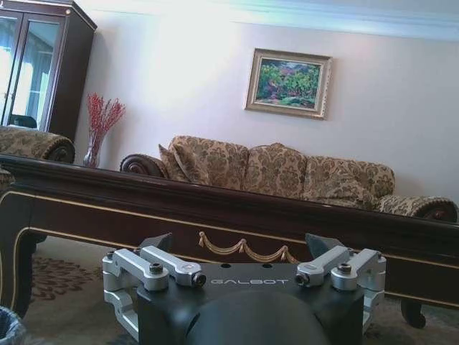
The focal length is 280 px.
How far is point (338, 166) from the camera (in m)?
2.43
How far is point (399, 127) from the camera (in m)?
2.72
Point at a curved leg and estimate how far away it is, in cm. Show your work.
Location: (412, 314)
Edges: (403, 316), (420, 311)
Apparent size = √((420 - 403)² + (316 - 311)²) = 18 px
Actual size ≈ 8.0 cm
Distance from the camera = focal length · actual size / apparent size = 280 · 8.0 / 18 = 124.4 cm
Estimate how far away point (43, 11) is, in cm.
269.5
